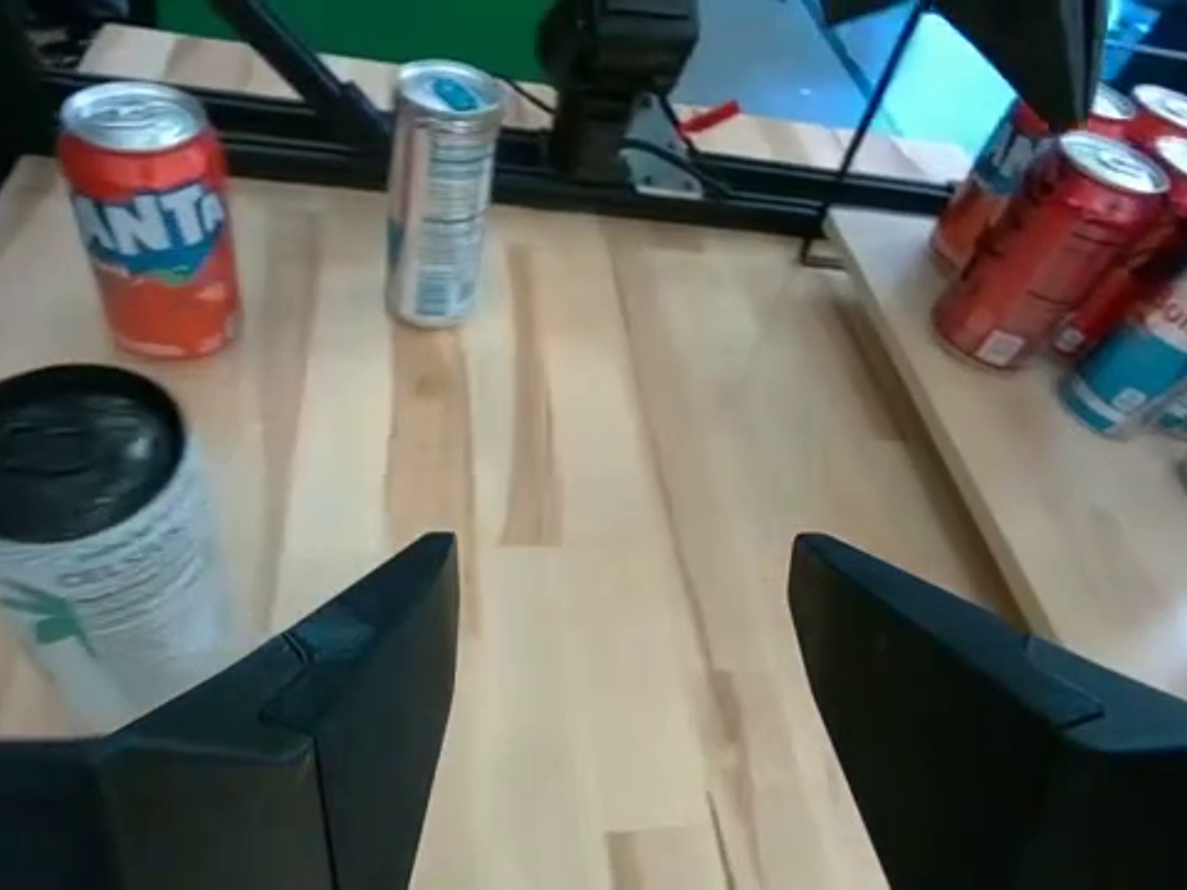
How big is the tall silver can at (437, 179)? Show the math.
Physical size ≈ 13.8 cm
Edge pixels: (417, 326), (454, 64)
Size in the image = √((454 - 417)² + (326 - 64)²) = 265 px
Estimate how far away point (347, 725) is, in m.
0.064
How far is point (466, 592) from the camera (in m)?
0.357
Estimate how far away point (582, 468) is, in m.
0.419
